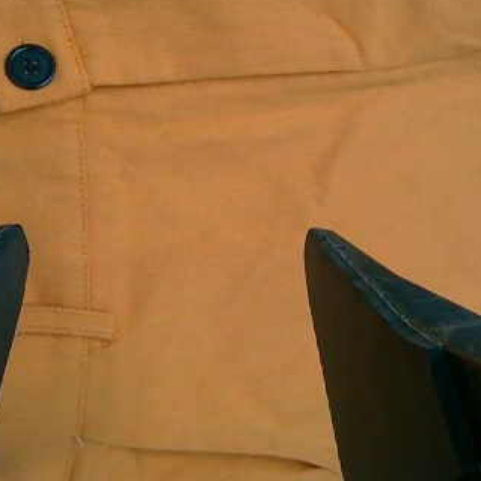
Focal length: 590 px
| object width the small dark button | 2 cm |
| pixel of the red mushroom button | not in view |
